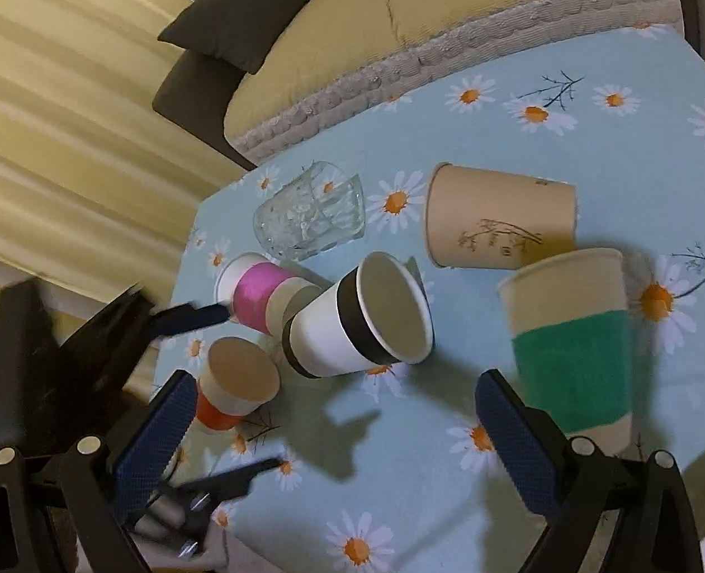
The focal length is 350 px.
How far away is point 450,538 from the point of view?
17.2cm

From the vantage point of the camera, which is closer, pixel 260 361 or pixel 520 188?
pixel 520 188

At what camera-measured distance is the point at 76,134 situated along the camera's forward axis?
70.5cm

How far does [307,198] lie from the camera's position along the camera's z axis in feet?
0.99

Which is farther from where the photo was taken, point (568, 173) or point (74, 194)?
point (74, 194)

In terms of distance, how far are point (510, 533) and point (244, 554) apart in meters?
0.27

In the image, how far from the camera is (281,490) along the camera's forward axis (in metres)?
0.27

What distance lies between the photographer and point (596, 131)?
0.19 m

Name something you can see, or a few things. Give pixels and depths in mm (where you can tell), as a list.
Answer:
- black-banded white paper cup (353,326): 199 mm
- green-sleeved cream paper cup (573,340): 122 mm
- daisy-print blue tablecloth (507,552)
- pink-sleeved paper cup (261,297): 281 mm
- clear glass tumbler (308,213)
- plain tan paper cup (500,225): 172 mm

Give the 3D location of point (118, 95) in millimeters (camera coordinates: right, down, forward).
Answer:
(-766, -632, 808)

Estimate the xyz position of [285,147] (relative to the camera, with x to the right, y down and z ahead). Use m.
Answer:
(-0.174, -0.367, 0.842)

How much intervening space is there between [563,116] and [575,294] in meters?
0.18

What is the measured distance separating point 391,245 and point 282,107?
1.990ft

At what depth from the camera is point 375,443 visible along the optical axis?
23.4 cm

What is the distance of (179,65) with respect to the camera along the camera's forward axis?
740 millimetres

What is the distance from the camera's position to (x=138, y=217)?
88.9 centimetres

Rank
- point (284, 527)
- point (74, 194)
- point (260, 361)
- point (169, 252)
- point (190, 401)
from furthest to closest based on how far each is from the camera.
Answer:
1. point (169, 252)
2. point (74, 194)
3. point (260, 361)
4. point (284, 527)
5. point (190, 401)

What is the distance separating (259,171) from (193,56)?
62.6 cm
